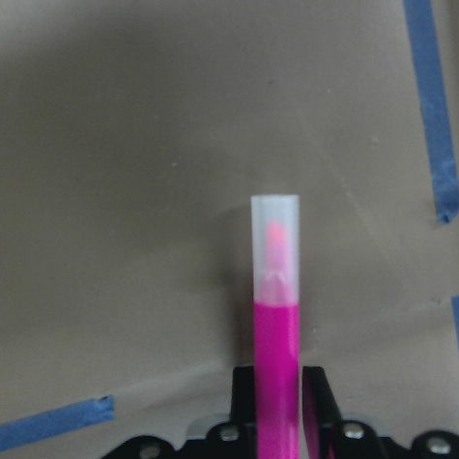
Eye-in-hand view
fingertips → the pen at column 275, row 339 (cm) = 2.5
